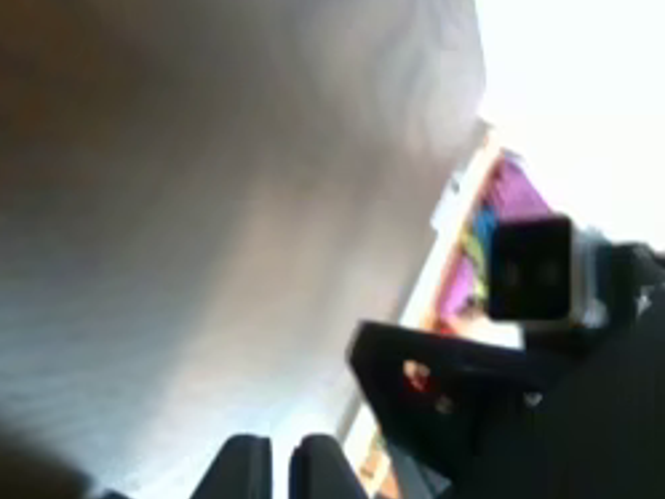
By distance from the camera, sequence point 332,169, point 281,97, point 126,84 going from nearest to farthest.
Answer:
point 126,84 < point 281,97 < point 332,169

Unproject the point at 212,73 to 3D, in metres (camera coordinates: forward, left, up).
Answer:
(0.233, 0.033, 0.048)

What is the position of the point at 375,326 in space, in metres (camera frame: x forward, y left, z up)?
(0.273, -0.013, -0.023)

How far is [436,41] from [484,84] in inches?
13.83

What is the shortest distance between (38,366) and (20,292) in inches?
1.27

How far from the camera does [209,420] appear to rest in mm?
404

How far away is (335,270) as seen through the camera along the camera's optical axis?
54.2 centimetres

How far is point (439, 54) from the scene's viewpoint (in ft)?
1.793

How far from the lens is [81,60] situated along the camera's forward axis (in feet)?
0.557

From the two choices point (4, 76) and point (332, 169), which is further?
point (332, 169)

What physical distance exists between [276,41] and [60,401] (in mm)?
125

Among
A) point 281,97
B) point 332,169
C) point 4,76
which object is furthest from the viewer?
point 332,169

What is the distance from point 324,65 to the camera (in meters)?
0.327

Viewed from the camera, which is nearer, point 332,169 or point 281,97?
point 281,97

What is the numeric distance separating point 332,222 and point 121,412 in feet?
0.671

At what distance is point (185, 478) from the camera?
418 millimetres

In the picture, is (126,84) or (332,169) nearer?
(126,84)

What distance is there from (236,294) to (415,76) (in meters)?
0.214

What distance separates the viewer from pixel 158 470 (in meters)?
0.364

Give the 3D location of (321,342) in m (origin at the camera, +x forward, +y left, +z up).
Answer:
(0.620, 0.009, -0.064)

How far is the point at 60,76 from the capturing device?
0.165m

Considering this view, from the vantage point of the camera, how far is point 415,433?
0.278m

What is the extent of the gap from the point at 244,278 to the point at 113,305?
0.120 metres
